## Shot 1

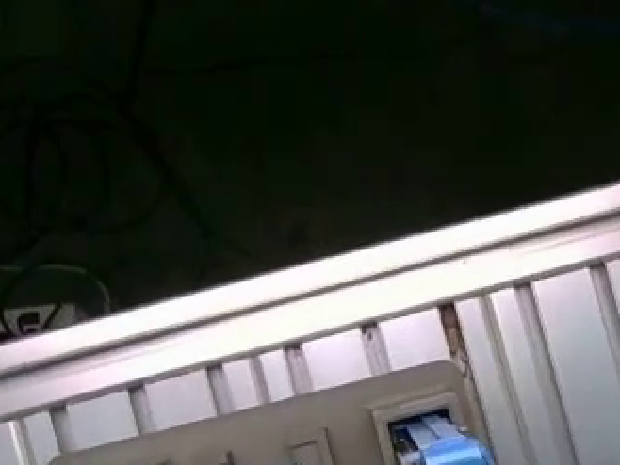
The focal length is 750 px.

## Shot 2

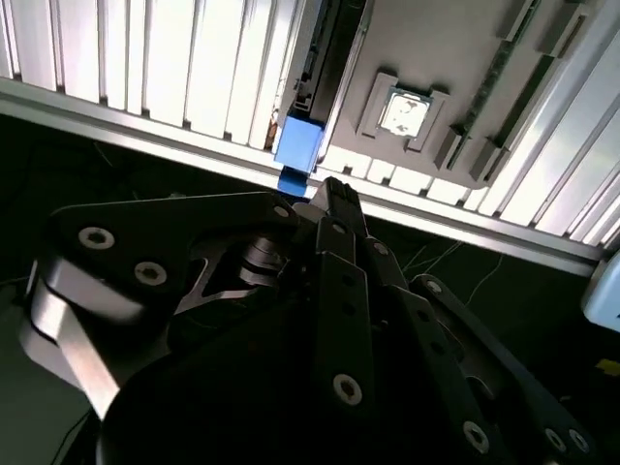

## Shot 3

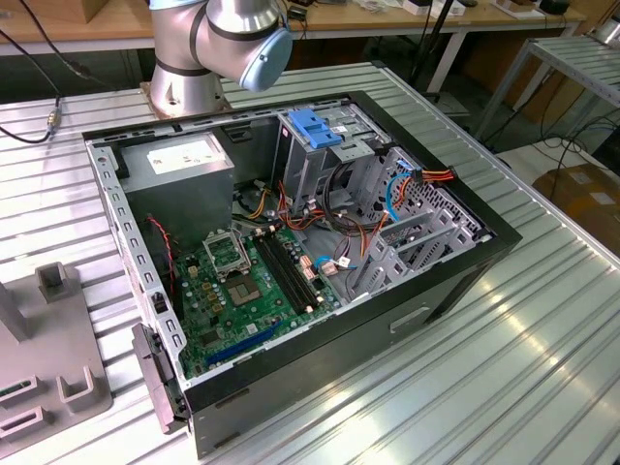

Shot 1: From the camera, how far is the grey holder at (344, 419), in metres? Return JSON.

{"estimate_m": 0.36}

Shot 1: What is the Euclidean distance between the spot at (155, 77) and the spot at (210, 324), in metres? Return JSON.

{"estimate_m": 0.98}

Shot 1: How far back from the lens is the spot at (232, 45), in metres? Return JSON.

{"estimate_m": 1.29}

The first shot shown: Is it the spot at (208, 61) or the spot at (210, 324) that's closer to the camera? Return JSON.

{"estimate": "spot at (210, 324)"}

